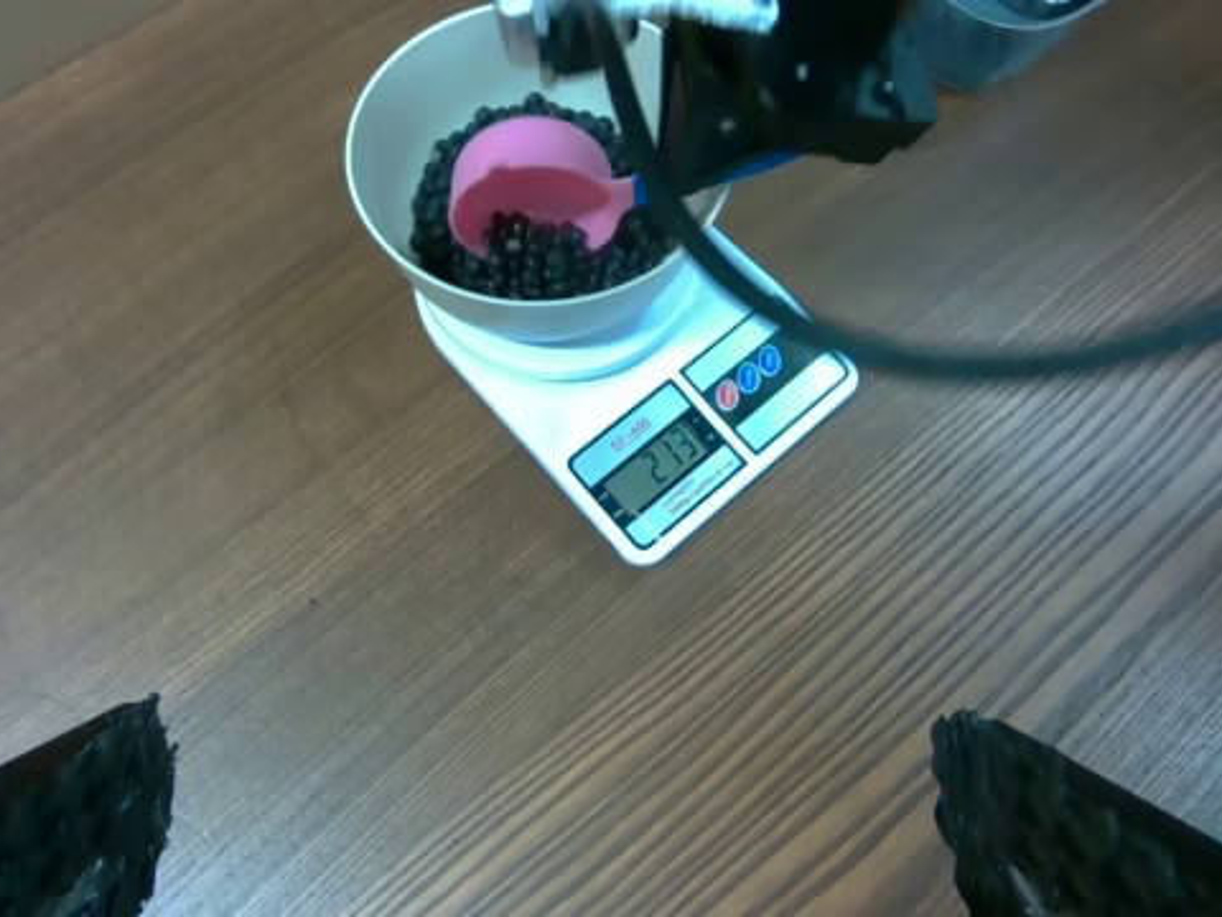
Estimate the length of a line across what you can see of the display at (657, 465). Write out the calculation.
True span ≈ 4.9 cm
Opposite edges: (617, 499), (696, 434)
Span in the image = √((696 − 617)² + (499 − 434)²) = 102 px
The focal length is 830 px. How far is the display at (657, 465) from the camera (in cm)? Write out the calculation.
Depth = focal length × true span / span in the image = 830 × 4.9 / 102 = 39.9 cm
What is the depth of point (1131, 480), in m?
0.41
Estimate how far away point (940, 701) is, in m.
0.37
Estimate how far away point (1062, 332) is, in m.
0.43
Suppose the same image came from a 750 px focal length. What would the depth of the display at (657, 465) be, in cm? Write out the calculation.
Depth = focal length × true span / span in the image = 750 × 4.9 / 102 = 36.0 cm
